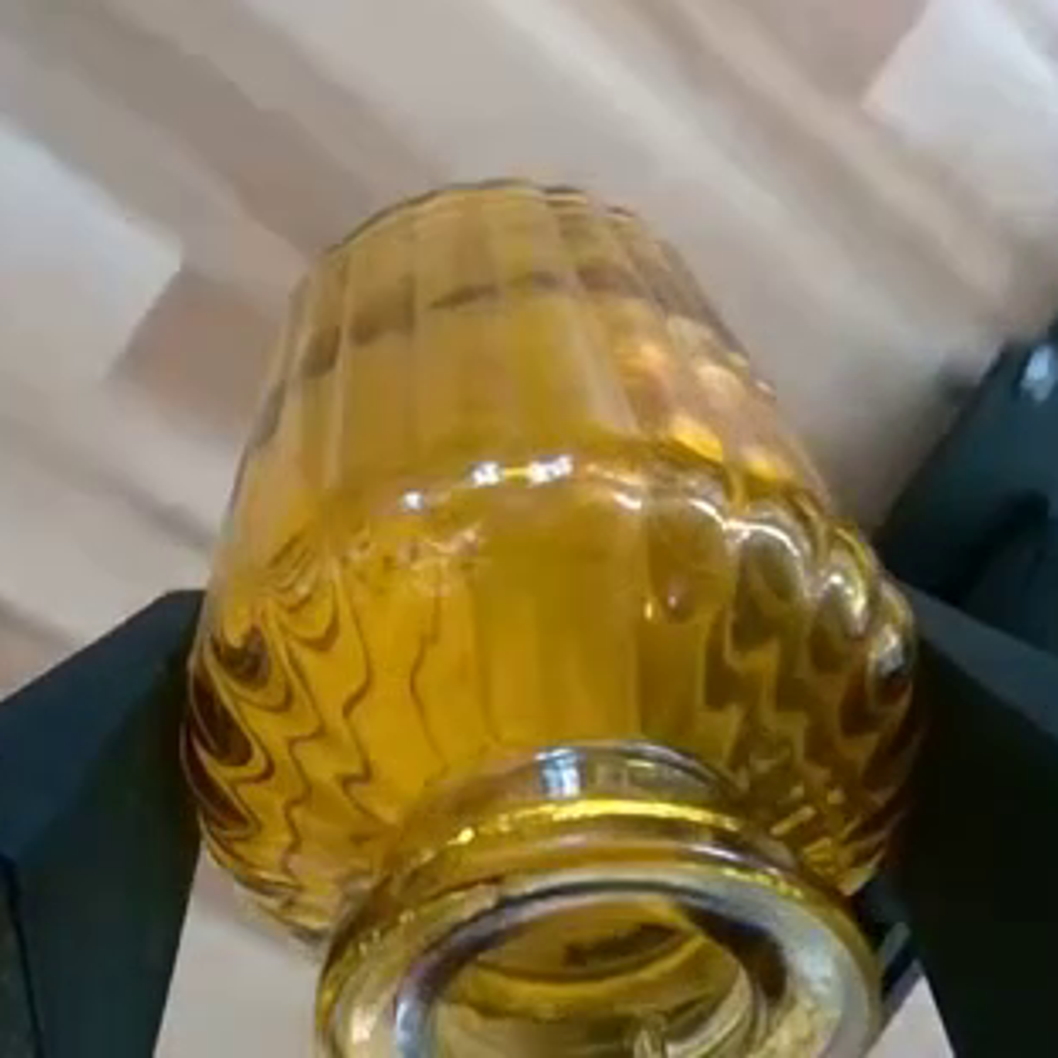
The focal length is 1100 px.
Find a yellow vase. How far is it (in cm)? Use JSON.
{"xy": [551, 618], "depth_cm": 7.3}
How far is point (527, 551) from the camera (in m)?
0.073
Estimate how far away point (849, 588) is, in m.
0.078
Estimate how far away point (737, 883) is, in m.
0.070
